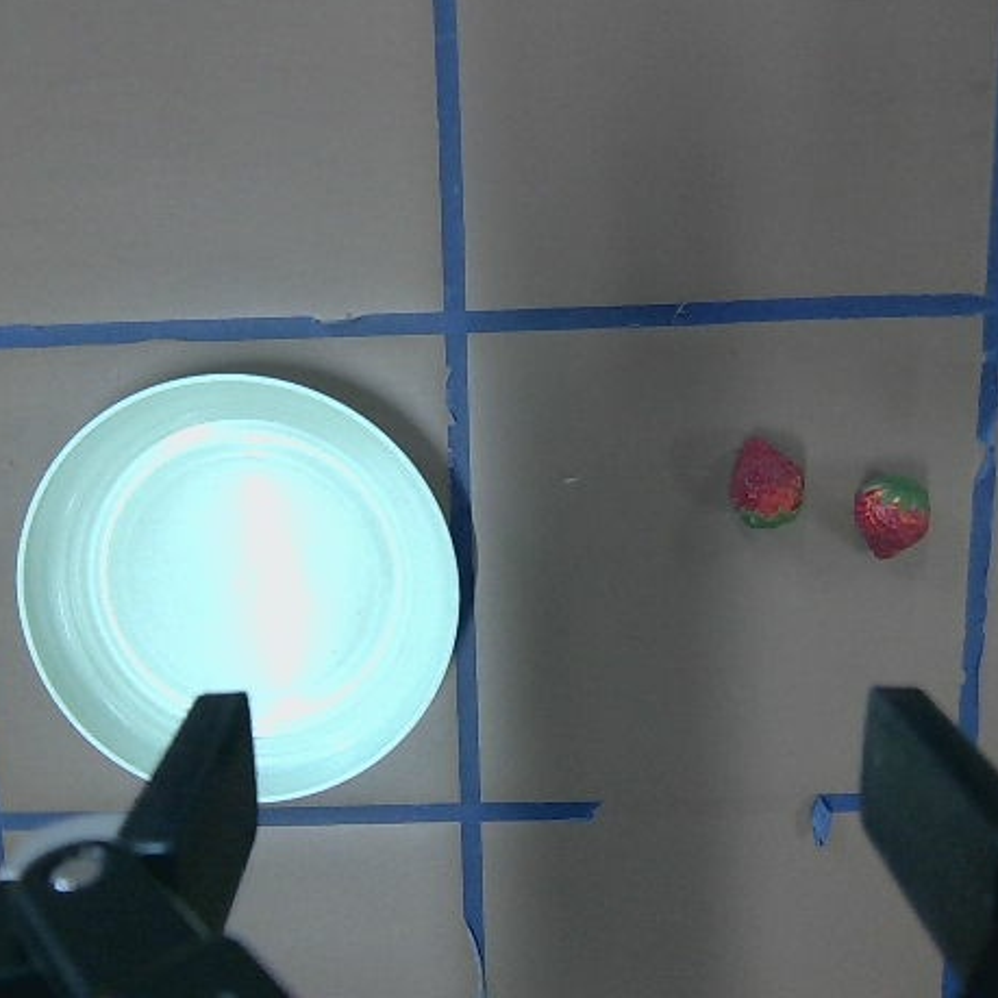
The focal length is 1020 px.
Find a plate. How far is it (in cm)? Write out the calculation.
Position in the image: (231, 531)
Opposite edges: (23, 541), (455, 627)
Size in the image = sqrt((455 - 23)^2 + (627 - 541)^2) = 440 px
Real size ≈ 19.7 cm
Distance from the camera = focal length * real size / size in the image = 1020 * 19.7 / 440 = 45.7 cm
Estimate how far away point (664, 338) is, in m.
0.448
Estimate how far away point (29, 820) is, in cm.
49.9
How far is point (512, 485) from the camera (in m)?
0.463
